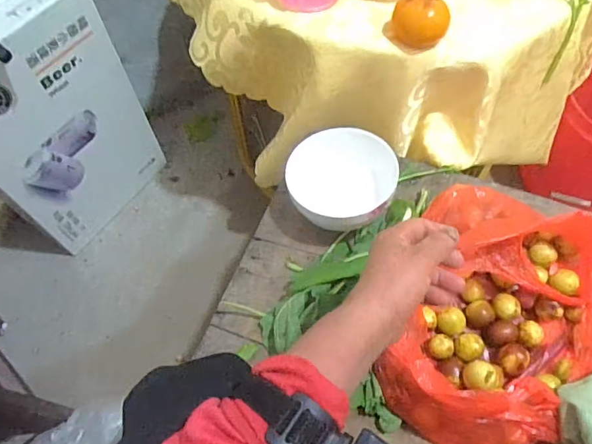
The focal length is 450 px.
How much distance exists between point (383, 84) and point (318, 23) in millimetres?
102

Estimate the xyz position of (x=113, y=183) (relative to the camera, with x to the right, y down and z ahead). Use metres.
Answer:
(-0.351, -0.070, 0.902)

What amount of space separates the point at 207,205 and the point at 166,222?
9.2 centimetres

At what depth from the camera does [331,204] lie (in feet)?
1.631

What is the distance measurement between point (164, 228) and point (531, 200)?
68.0 cm

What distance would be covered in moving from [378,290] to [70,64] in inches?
25.37

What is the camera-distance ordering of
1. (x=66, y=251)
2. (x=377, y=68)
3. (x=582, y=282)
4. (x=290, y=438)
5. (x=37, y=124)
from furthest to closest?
(x=66, y=251), (x=37, y=124), (x=377, y=68), (x=582, y=282), (x=290, y=438)

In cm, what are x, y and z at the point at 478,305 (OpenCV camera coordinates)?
(19.9, 9.2, 47.1)

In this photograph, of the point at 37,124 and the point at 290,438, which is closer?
the point at 290,438

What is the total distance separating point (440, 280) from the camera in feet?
1.214

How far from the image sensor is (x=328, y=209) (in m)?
0.493

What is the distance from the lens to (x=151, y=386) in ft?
1.194

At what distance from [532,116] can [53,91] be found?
0.711m

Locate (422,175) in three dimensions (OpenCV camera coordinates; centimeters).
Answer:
(16.8, -5.9, 58.8)

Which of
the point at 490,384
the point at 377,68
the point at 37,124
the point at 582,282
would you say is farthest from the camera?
the point at 37,124

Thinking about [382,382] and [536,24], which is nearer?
[382,382]

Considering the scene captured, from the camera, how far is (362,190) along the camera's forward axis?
1.649ft

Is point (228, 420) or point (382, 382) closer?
point (228, 420)

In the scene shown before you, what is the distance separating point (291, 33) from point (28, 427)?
2.088 feet

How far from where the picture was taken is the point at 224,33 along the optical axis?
1.985ft

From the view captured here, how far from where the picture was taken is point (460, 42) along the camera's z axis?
53.3 centimetres

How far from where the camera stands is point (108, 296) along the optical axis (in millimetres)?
851

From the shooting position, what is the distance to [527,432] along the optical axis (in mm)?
391
